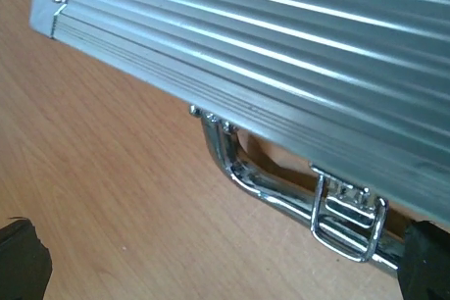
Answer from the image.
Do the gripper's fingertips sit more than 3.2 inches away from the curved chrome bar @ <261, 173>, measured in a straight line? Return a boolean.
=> False
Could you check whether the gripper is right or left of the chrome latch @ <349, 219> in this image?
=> left
